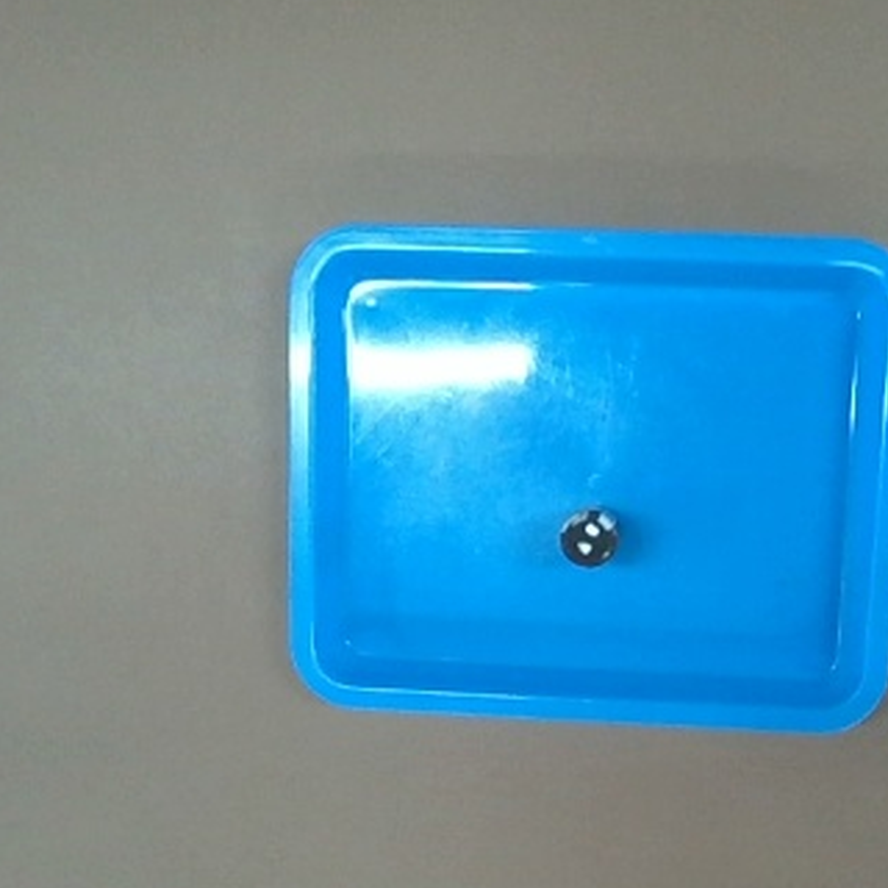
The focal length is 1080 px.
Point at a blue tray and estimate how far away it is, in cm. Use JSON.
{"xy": [495, 384], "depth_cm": 60.6}
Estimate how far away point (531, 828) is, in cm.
64.3
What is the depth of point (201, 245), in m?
0.602
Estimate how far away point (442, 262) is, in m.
0.578
